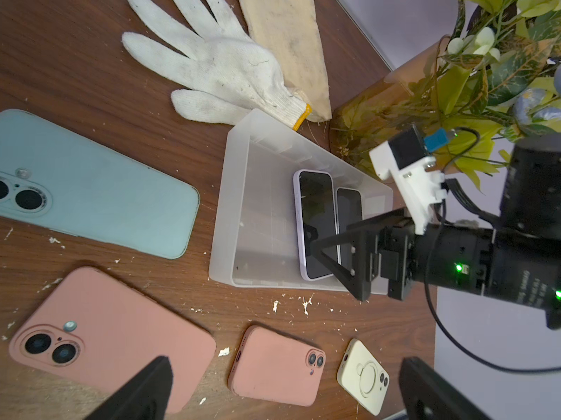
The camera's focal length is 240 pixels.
### What's the camera depth reading for the matte teal-cased phone at (91,196)? Answer in a sentence.
The matte teal-cased phone at (91,196) is at a depth of 202 mm.

### What's the camera depth reading for the point at (121,177)? Answer in a sentence.
The depth at the point at (121,177) is 216 mm.

### What's the as-the-crow-flies distance from the storage box at (228,203) to the matte teal-cased phone at (91,196)? Answer in a sentence.
distance from the storage box at (228,203) to the matte teal-cased phone at (91,196) is roughly 119 mm

### Say the depth of the storage box at (228,203). Answer in a sentence.
The picture puts the storage box at (228,203) at a depth of 262 mm.

### What depth does the camera see the point at (30,275) at? Answer in a sentence.
Along the camera's viewing axis, the point at (30,275) is 181 mm out.

### Farther one, the point at (454,41) or the point at (141,264)? Answer in a sentence.
Given the point at (454,41) and the point at (141,264), the farther one from the lens is the point at (454,41).

### Measured from the camera, is the point at (164,165) farther than the point at (28,315)? (Y/N)
Y

### Quick one: depth of the point at (243,261)? Answer in a sentence.
The range from the camera to the point at (243,261) is 292 mm.

